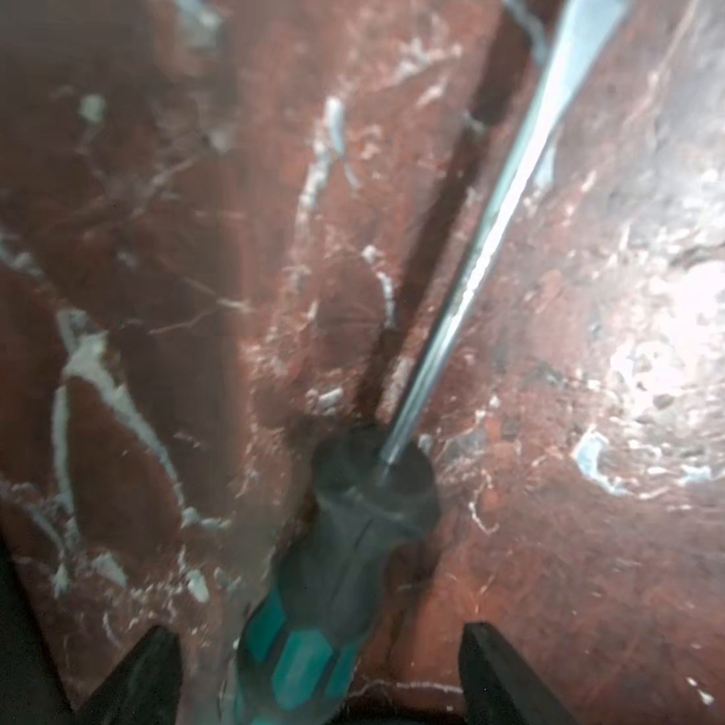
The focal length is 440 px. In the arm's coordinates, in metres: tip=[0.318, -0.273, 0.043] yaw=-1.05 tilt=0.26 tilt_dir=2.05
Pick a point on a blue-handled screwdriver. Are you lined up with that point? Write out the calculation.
Blue-handled screwdriver: at (305, 632)
Spot straight below the gripper: (319, 641)
Error right in the picture: about -0.003 m
Error up in the picture: about 0.002 m
Picture right, in the arm's axes = (cos(yaw), sin(yaw)) = (cos(-1.05), sin(-1.05)) = (0.498, -0.867)
Picture up, in the arm's axes = (-sin(yaw), cos(yaw)) = (0.867, 0.498)
Move = error right * picture right + error up * picture up = -0.003 * (0.498, -0.867) + 0.002 * (0.867, 0.498) = (0.000, 0.004) m
Goal = tip + move = (0.318, -0.273) + (0.000, 0.004) = (0.318, -0.269) m
Distance to move = sqrt(0.000^2 + 0.004^2) = 0.004 m
Lined up (within 0.02 m)? 0.004 < 0.02, so yes
